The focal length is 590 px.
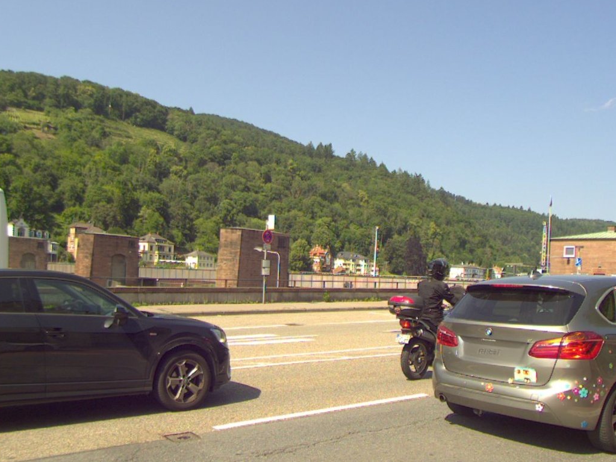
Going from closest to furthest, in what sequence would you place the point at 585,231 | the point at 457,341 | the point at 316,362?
the point at 457,341, the point at 316,362, the point at 585,231

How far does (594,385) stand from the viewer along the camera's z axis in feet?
17.0

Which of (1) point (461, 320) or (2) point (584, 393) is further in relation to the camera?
(1) point (461, 320)

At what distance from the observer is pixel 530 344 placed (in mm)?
5333

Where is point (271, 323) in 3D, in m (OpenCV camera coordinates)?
(-1.16, 2.77, 18.37)

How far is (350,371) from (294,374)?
0.93 metres

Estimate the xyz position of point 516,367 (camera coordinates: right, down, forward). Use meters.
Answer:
(1.86, 1.18, 5.33)

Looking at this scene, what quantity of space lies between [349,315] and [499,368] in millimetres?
16942

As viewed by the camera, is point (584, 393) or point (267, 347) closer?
point (584, 393)

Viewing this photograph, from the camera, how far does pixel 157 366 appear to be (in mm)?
6275

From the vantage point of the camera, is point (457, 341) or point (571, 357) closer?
point (571, 357)

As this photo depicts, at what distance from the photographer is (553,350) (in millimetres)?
4927

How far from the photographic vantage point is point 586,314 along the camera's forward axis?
5279 millimetres

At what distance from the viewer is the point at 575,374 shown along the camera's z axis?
513 centimetres

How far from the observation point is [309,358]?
10347mm

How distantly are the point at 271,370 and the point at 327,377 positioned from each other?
100 cm

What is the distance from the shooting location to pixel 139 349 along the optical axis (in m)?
6.13

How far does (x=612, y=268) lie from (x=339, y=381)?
70014 mm

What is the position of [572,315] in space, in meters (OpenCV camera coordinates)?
(2.31, 0.72, 5.28)

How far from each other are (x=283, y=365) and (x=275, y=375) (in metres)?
0.84

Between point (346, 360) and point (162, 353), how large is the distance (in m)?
4.68

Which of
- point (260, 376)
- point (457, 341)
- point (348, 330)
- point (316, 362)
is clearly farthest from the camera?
point (348, 330)

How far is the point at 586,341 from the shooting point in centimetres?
511
